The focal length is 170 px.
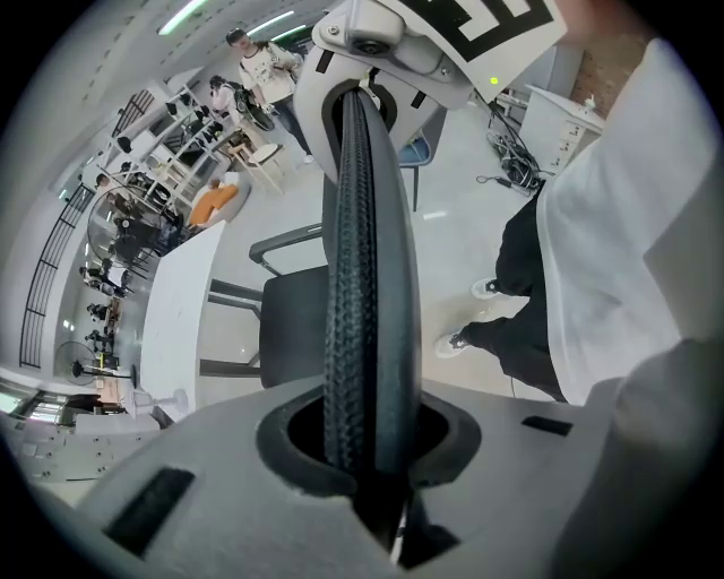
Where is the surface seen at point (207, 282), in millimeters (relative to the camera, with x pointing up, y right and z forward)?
(20, -466, 415)

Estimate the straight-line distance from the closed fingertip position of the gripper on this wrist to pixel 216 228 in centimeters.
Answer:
70.1

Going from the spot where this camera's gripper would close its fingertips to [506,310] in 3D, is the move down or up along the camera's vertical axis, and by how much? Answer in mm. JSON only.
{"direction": "down", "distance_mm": 81}

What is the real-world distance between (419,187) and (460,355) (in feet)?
4.303

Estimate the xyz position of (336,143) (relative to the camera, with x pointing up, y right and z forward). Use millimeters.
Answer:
(105, -18, 100)

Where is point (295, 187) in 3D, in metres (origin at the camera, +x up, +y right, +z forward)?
(1.123, -0.724, 1.657)

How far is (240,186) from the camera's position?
5.680 feet

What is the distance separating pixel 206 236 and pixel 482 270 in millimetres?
1446

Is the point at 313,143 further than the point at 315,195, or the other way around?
the point at 315,195

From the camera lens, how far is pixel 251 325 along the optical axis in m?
1.194

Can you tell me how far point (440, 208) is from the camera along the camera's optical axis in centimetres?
117.3

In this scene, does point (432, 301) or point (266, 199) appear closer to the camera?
point (432, 301)

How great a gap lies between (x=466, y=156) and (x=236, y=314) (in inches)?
102.62

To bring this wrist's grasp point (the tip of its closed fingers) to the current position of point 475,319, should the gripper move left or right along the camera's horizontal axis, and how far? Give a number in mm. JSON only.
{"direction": "right", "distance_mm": 668}

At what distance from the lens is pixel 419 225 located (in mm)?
1170

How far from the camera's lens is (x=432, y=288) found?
1.013m

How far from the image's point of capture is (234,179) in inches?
68.58

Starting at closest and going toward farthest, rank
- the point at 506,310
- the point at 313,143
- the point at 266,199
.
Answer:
the point at 313,143
the point at 506,310
the point at 266,199

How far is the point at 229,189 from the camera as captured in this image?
165.7cm

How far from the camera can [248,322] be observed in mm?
1208

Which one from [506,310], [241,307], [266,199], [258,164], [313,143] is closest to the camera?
[313,143]

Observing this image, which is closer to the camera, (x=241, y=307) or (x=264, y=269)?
(x=241, y=307)

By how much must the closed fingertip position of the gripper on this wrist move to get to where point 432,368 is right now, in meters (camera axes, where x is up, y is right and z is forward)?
(-0.394, 0.392, 0.758)

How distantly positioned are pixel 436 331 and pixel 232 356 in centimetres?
153.6

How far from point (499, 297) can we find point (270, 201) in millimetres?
2303

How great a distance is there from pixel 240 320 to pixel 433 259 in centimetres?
156.3

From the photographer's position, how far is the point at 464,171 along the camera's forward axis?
1.232 meters
